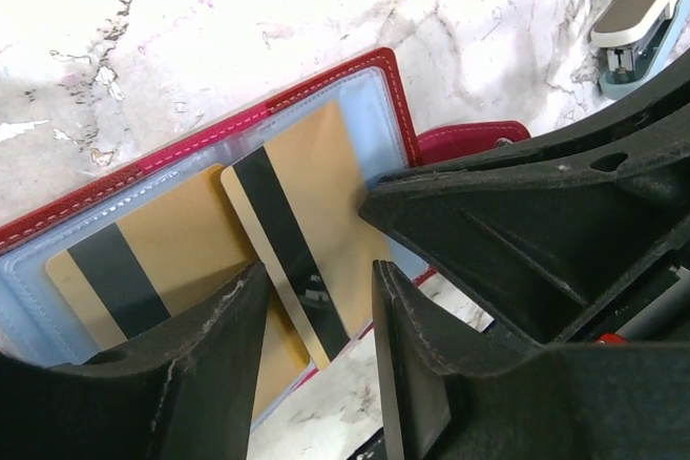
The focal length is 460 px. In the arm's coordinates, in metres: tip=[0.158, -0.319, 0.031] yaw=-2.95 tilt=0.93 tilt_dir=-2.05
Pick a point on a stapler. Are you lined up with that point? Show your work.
Stapler: pixel (645, 8)
Going straight down, the gripper lands at: (299, 262)
Offset right in the picture ≈ 0.238 m
Offset up in the picture ≈ 0.116 m
Picture right, in the arm's axes = (cos(yaw), sin(yaw)) = (cos(-2.95), sin(-2.95)) = (-0.982, -0.190)
Picture up, in the arm's axes = (-sin(yaw), cos(yaw)) = (0.190, -0.982)
Move = offset right × picture right + offset up × picture up = 0.238 × (-0.982, -0.190) + 0.116 × (0.190, -0.982) = (-0.212, -0.159) m
Target = tip + move = (0.158, -0.319) + (-0.212, -0.159) = (-0.054, -0.478) m
Length of the move = √((-0.212)² + (-0.159)²) = 0.265 m
Lined up (within 0.02 m)? 0.265 ≥ 0.02, so no
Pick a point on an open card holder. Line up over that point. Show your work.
Open card holder: pixel (335, 77)
Going straight down, the gripper lands at: (299, 262)
Offset right in the picture ≈ 0.021 m
Offset up in the picture ≈ 0.064 m
Picture right, in the arm's axes = (cos(yaw), sin(yaw)) = (cos(-2.95), sin(-2.95)) = (-0.982, -0.190)
Picture up, in the arm's axes = (-sin(yaw), cos(yaw)) = (0.190, -0.982)
Move = offset right × picture right + offset up × picture up = 0.021 × (-0.982, -0.190) + 0.064 × (0.190, -0.982) = (-0.008, -0.067) m
Target = tip + move = (0.158, -0.319) + (-0.008, -0.067) = (0.150, -0.386) m
Length of the move = √((-0.008)² + (-0.067)²) = 0.067 m
Lined up to begin with (within 0.02 m)? 0.067 ≥ 0.02, so no
